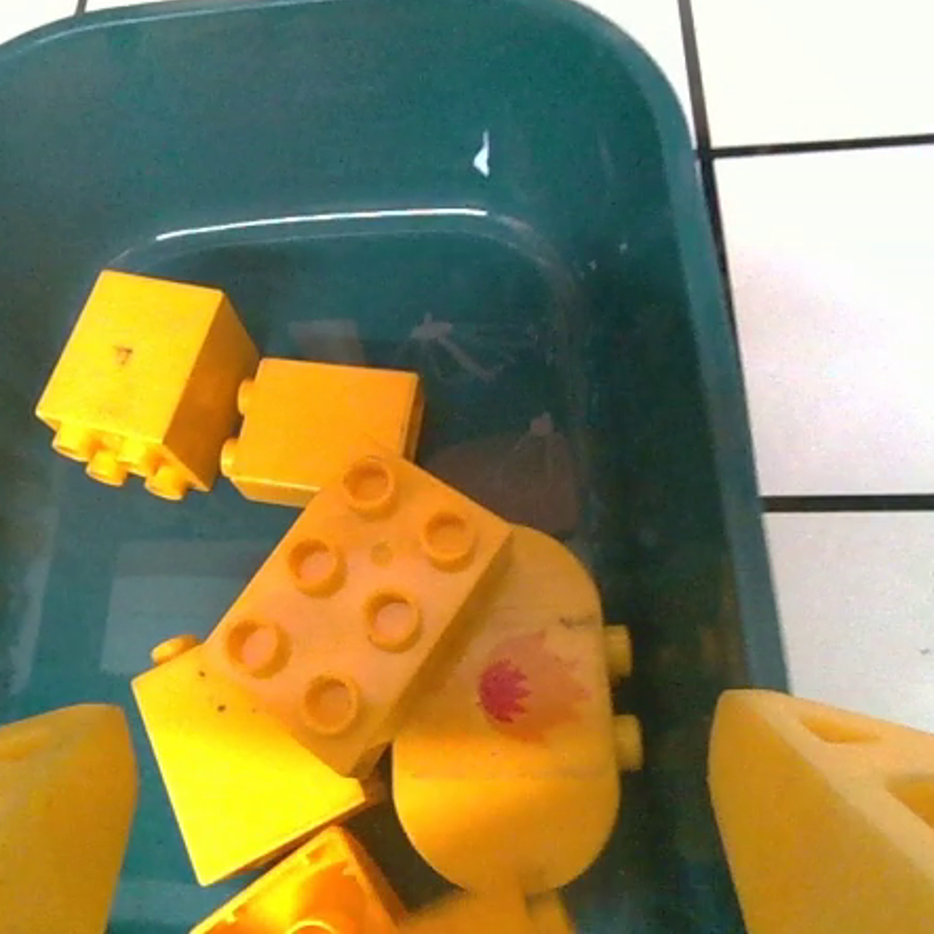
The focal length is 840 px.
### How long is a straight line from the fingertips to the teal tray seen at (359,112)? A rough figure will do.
15 centimeters

